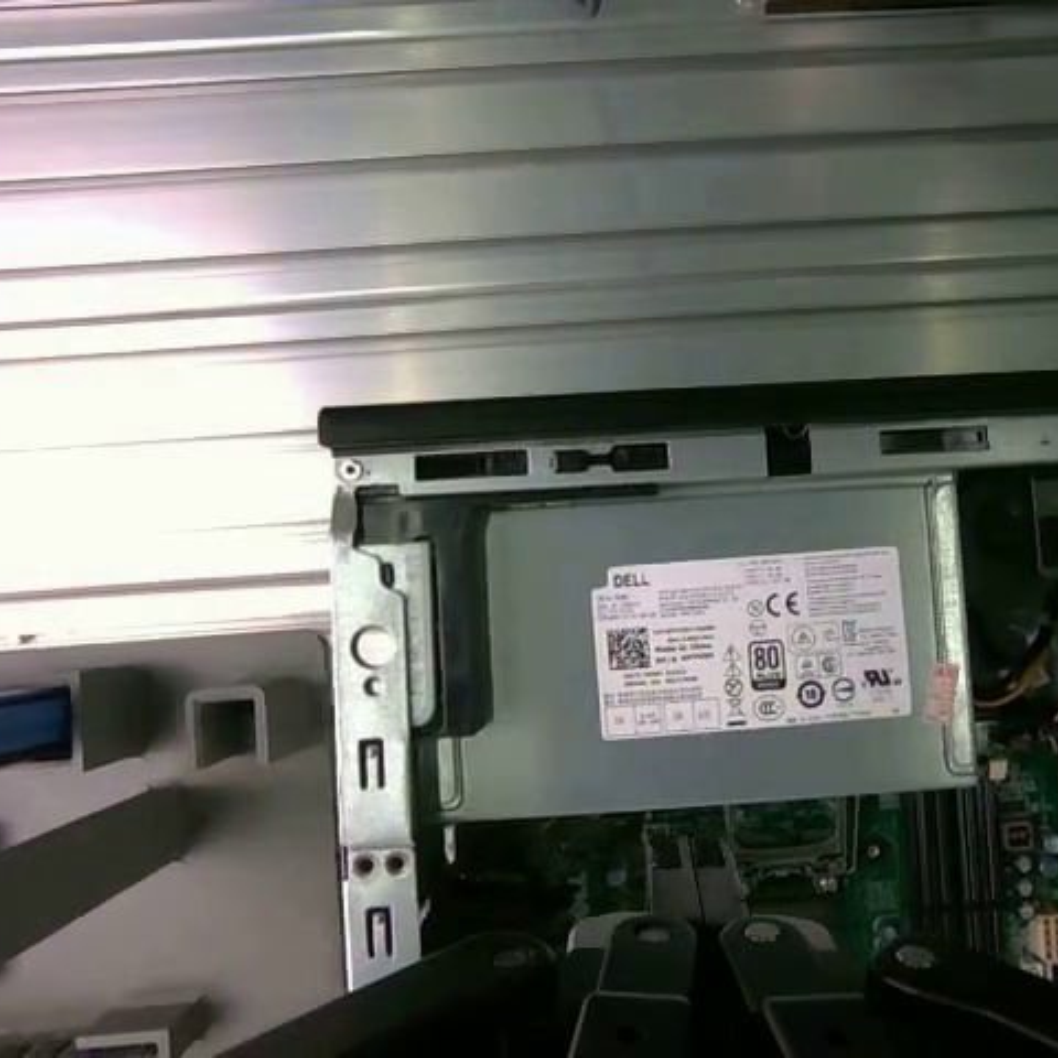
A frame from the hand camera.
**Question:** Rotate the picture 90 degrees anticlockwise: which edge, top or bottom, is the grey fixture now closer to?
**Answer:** Bottom

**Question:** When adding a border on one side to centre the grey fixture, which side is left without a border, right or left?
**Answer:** Right

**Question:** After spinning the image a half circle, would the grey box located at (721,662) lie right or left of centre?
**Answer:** Left

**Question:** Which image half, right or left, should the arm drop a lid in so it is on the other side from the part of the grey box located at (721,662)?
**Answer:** Left

